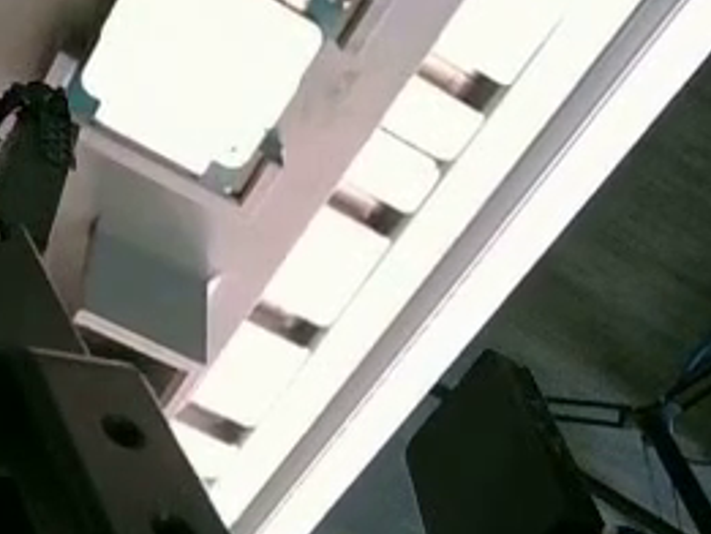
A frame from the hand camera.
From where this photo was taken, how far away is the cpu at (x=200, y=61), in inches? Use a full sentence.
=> The cpu at (x=200, y=61) appears at a camera distance of 9.3 in.
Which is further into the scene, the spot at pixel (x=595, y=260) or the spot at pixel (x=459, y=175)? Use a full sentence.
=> Looking at the spot at pixel (x=595, y=260) and the spot at pixel (x=459, y=175), the one further back is the spot at pixel (x=595, y=260).
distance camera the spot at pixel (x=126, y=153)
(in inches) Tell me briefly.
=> The depth of the spot at pixel (x=126, y=153) is 9.7 in.
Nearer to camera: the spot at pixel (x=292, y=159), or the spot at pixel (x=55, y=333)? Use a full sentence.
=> Looking at the spot at pixel (x=292, y=159) and the spot at pixel (x=55, y=333), the camera sits closer to the spot at pixel (x=55, y=333).
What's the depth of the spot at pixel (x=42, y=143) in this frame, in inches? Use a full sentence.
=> From the lens, the spot at pixel (x=42, y=143) is about 5.3 in away.
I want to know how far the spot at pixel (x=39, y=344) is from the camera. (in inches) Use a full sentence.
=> The z-distance from the camera to the spot at pixel (x=39, y=344) is 3.7 in.
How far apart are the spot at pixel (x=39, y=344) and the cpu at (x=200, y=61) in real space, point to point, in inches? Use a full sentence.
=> The spot at pixel (x=39, y=344) and the cpu at (x=200, y=61) are 5.9 in apart.
